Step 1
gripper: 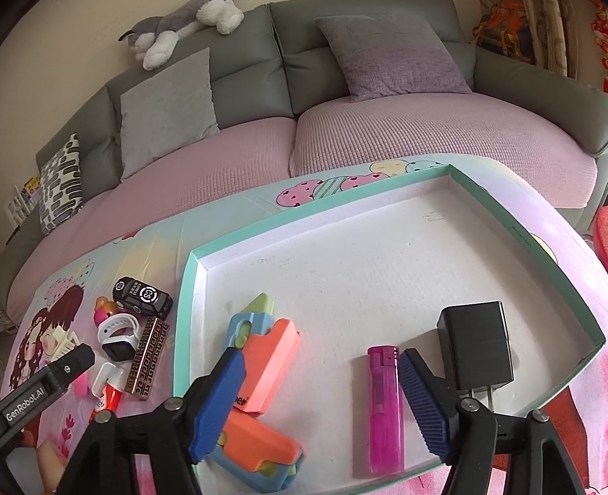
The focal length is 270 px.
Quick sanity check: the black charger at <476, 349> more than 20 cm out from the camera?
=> no
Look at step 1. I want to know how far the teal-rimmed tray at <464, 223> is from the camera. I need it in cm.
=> 21.8 cm
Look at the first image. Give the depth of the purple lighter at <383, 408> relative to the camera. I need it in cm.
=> 12.7 cm
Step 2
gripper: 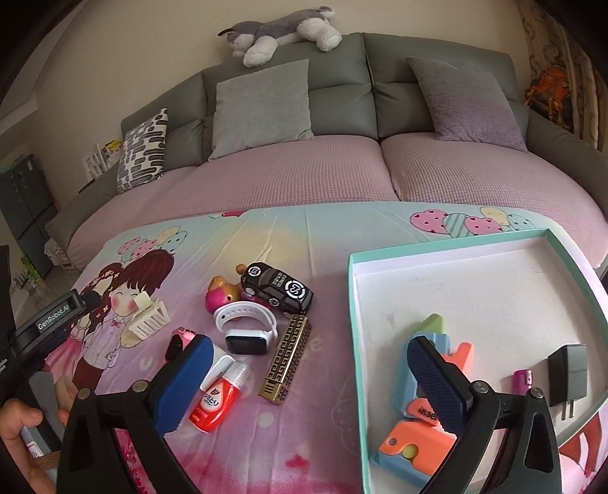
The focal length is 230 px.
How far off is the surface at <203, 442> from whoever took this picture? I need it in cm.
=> 14.5 cm
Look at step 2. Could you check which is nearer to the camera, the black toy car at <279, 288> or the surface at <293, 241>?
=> the black toy car at <279, 288>
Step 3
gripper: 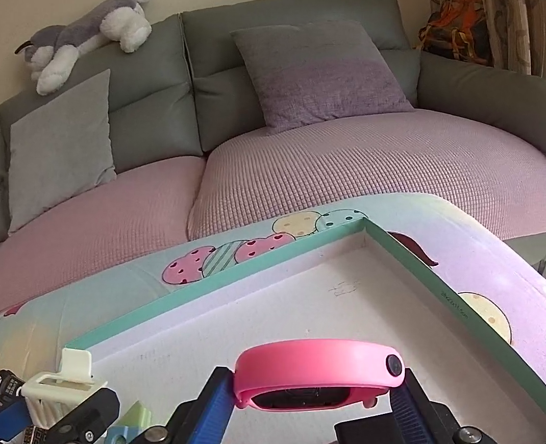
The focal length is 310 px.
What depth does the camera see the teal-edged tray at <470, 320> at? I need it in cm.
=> 15.9 cm
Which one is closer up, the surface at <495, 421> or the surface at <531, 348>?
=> the surface at <495, 421>
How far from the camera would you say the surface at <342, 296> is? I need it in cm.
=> 23.0 cm
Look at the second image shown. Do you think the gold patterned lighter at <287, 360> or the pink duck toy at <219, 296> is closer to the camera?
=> the gold patterned lighter
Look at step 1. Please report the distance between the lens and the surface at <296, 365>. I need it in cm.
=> 17.0 cm
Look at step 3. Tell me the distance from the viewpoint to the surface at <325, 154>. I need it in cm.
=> 53.6 cm
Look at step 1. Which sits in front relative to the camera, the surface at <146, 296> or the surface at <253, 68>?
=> the surface at <146, 296>
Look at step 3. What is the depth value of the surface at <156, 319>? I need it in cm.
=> 23.7 cm
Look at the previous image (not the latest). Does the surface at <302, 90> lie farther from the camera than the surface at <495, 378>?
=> yes
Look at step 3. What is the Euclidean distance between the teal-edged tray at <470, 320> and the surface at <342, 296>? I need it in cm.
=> 9.9 cm
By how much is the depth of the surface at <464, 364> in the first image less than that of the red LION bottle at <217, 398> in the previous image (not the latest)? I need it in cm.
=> 5.0 cm
